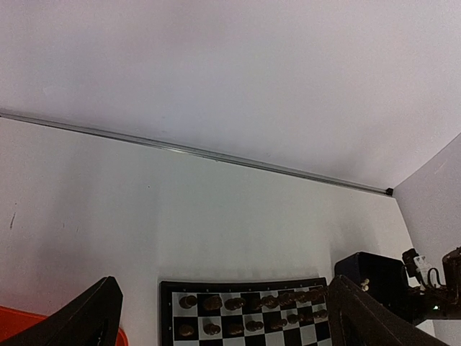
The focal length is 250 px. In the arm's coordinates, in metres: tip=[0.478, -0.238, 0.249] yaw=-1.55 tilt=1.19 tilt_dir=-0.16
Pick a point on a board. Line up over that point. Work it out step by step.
Board: pixel (312, 331)
Spot straight below the gripper: (146, 323)
Gap right in the image ≈ 0.249 m
Gap up in the image ≈ -0.011 m
Image right, in the arm's axes = (cos(yaw), sin(yaw)) = (cos(-1.55), sin(-1.55)) = (0.021, -1.000)
Image up, in the arm's axes = (-sin(yaw), cos(yaw)) = (1.000, 0.021)
Move = gap right · image right + gap up · image up = 0.249 · (0.021, -1.000) + (-0.011) · (1.000, 0.021) = (-0.006, -0.249) m
New position = tip + move = (0.478, -0.238) + (-0.006, -0.249) = (0.472, -0.487) m
Length of the move = √((-0.006)² + (-0.249)²) = 0.249 m
Lined up to begin with (within 0.02 m)? 0.249 ≥ 0.02, so no
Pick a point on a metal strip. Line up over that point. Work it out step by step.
Metal strip: pixel (205, 154)
Spot straight below the gripper: (146, 323)
Gap right in the image ≈ 0.065 m
Gap up in the image ≈ 0.315 m
Image right, in the arm's axes = (cos(yaw), sin(yaw)) = (cos(-1.55), sin(-1.55)) = (0.021, -1.000)
Image up, in the arm's axes = (-sin(yaw), cos(yaw)) = (1.000, 0.021)
Move = gap right · image right + gap up · image up = 0.065 · (0.021, -1.000) + 0.315 · (1.000, 0.021) = (0.316, -0.058) m
New position = tip + move = (0.478, -0.238) + (0.316, -0.058) = (0.794, -0.296) m
Length of the move = √(0.316² + (-0.058)²) = 0.321 m
Lined up to begin with (within 0.02 m)? 0.321 ≥ 0.02, so no
